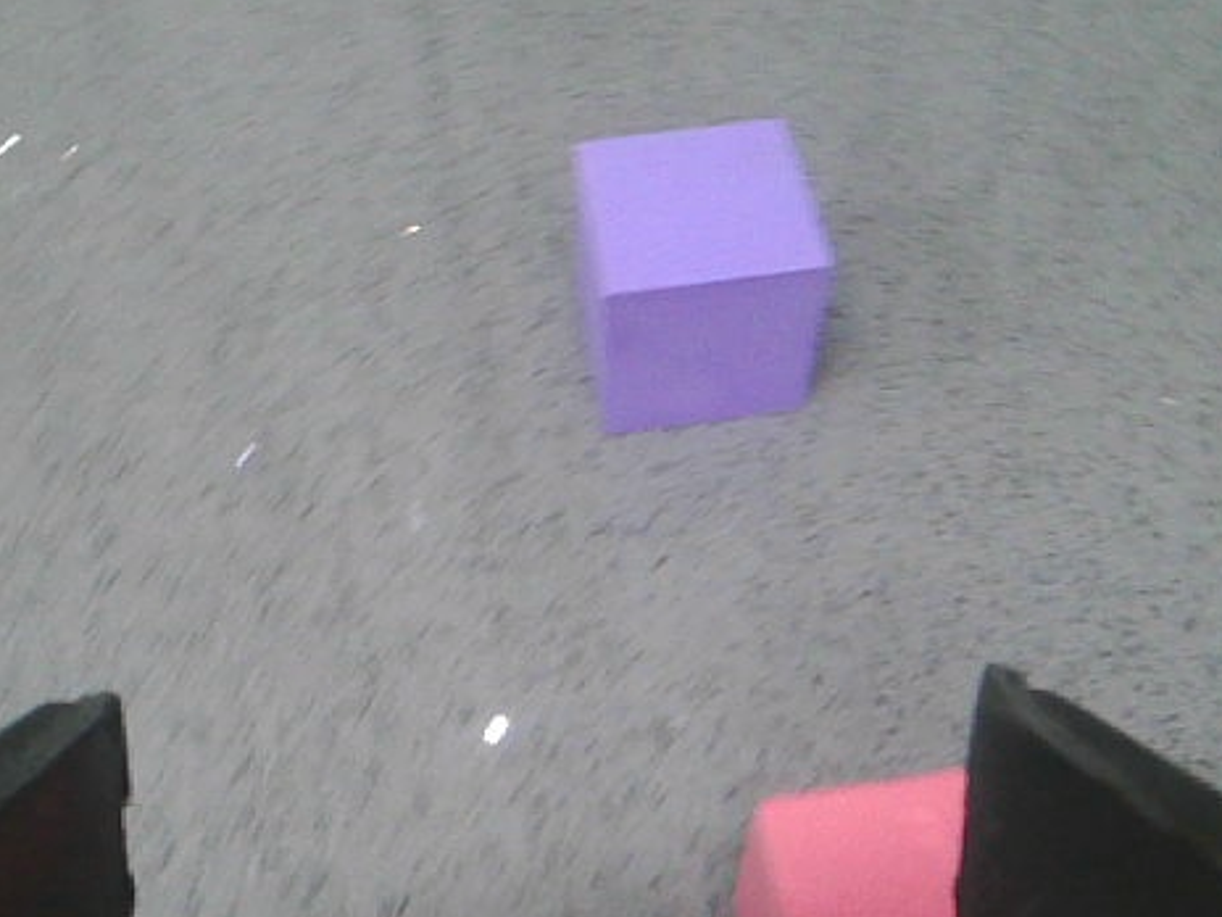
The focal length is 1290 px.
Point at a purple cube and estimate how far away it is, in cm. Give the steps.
Pixel: (704, 241)
Edges: (689, 131), (724, 416)
Apparent size = √((724 - 689)² + (416 - 131)²) = 287 px
True size ≈ 8.1 cm
Distance from the camera = focal length · true size / apparent size = 1290 · 8.1 / 287 = 36.4 cm
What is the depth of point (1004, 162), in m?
0.445
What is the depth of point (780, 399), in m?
0.381
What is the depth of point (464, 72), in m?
0.485
